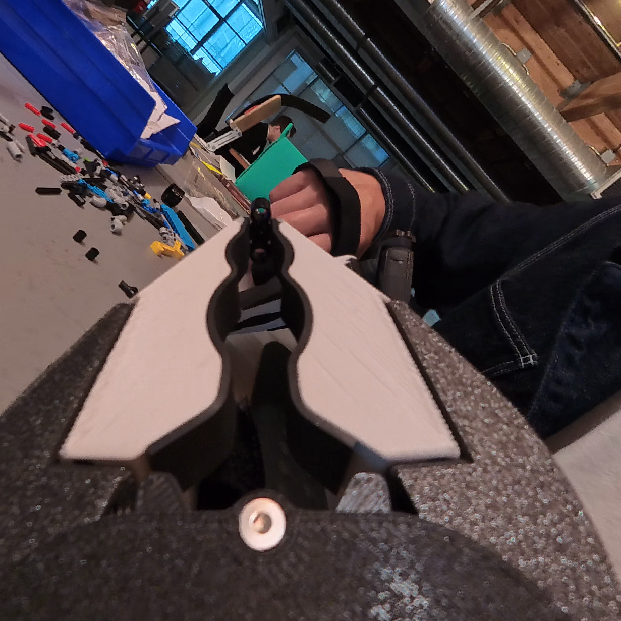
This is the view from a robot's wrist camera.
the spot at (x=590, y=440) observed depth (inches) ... 13.0
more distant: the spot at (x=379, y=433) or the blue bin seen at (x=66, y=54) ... blue bin seen at (x=66, y=54)
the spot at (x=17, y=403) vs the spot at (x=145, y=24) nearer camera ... spot at (x=17, y=403)
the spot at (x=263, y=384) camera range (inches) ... 15.1
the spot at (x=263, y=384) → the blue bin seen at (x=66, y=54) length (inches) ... 17.9
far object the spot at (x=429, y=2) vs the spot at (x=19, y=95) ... spot at (x=429, y=2)
